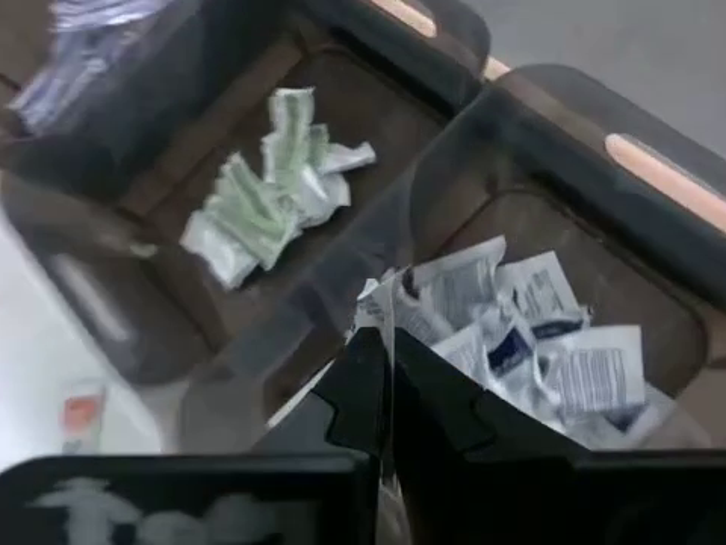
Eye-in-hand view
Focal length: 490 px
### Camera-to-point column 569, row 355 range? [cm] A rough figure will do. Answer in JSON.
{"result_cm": 20}

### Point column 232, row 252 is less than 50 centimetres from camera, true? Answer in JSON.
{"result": true}

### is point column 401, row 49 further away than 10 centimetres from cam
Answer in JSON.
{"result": true}

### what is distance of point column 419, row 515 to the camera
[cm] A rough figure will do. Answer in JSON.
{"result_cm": 8}

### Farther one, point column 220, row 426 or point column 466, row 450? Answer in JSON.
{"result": "point column 220, row 426"}

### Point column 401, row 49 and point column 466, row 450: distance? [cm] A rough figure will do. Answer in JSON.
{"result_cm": 23}

